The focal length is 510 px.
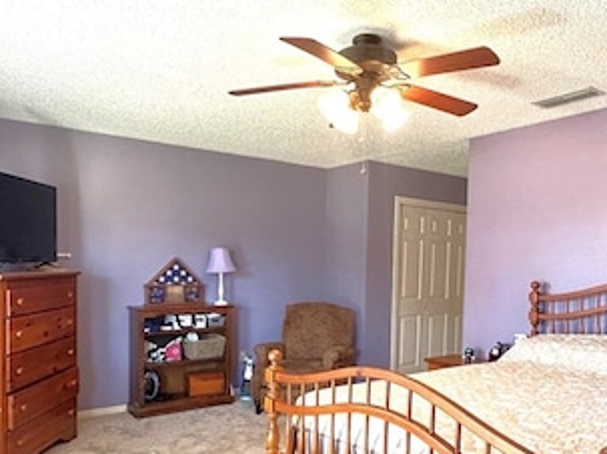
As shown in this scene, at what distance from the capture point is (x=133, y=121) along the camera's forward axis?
13.5ft

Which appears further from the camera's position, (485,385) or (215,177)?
(215,177)

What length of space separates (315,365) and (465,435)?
9.95 feet

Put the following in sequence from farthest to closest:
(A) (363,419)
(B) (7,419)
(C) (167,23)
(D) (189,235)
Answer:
1. (D) (189,235)
2. (B) (7,419)
3. (C) (167,23)
4. (A) (363,419)

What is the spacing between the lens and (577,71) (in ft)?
9.06

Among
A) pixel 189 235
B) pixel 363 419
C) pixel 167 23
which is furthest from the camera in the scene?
pixel 189 235

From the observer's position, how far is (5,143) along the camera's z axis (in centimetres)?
420

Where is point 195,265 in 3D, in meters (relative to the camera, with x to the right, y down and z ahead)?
(-1.00, 0.40, 4.94)

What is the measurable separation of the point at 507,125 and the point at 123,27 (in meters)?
2.75

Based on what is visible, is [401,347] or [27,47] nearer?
[27,47]

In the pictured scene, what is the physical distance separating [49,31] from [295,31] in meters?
1.15

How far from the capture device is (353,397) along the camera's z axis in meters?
2.23

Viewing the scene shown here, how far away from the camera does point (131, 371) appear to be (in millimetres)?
4454

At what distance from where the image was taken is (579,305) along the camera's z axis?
11.1ft

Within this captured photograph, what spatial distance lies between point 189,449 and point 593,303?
119 inches

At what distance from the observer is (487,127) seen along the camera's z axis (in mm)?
3923

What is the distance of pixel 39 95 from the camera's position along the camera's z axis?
356 centimetres

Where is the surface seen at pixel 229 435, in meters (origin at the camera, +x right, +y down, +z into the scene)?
(-0.56, 1.65, 3.88)

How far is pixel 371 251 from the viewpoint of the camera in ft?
17.0

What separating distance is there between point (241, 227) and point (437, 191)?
2.25 m

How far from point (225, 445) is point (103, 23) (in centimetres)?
281

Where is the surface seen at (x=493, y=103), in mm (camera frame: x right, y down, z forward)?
(1273, -798, 3348)
